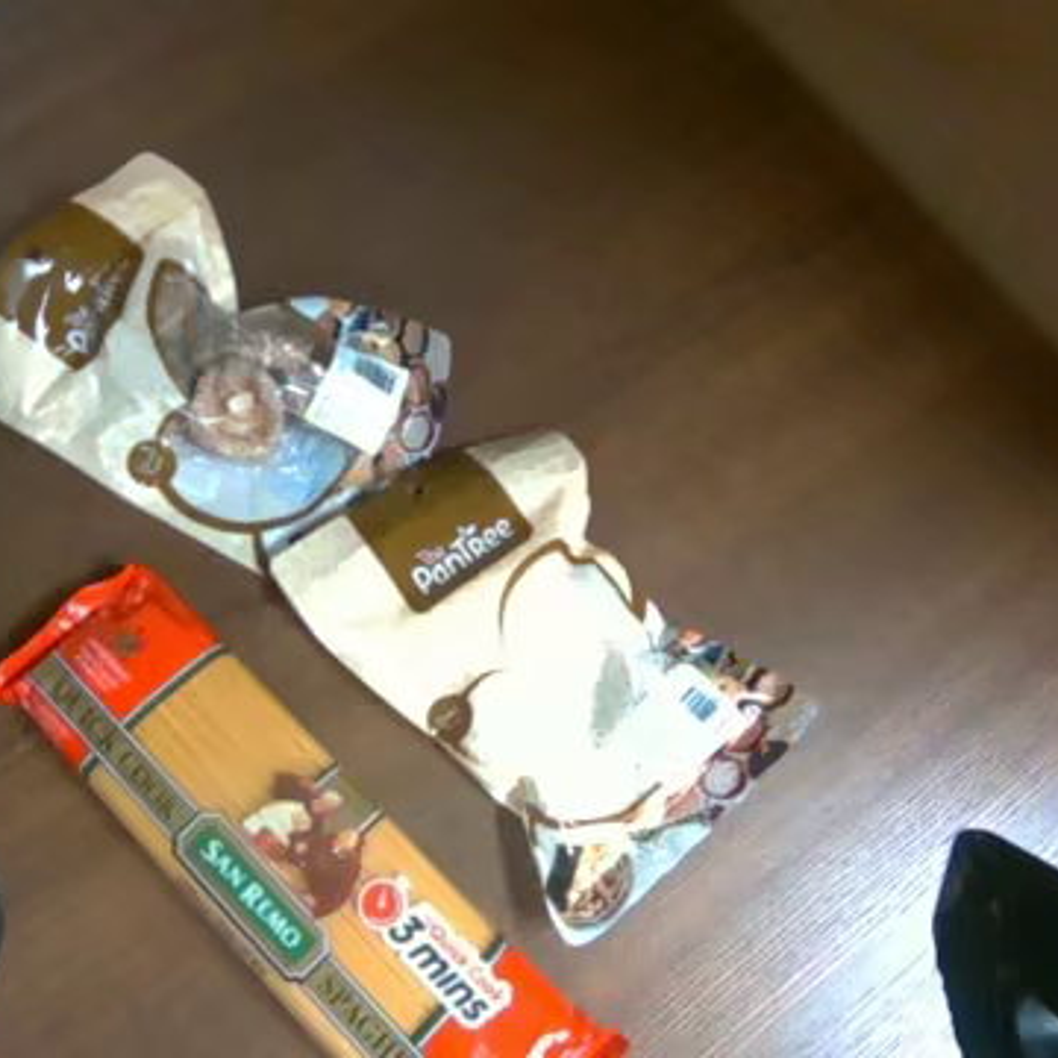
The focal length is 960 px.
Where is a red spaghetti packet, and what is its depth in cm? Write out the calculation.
Pixel: (383, 959)
Endpoints: (230, 941), (366, 803)
Span in the image = √((366 − 230)² + (941 − 803)²) = 194 px
True span ≈ 7.9 cm
Distance = focal length × true span / span in the image = 960 × 7.9 / 194 = 39.1 cm
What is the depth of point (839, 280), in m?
0.55
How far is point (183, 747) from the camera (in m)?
0.42
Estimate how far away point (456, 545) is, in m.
0.46
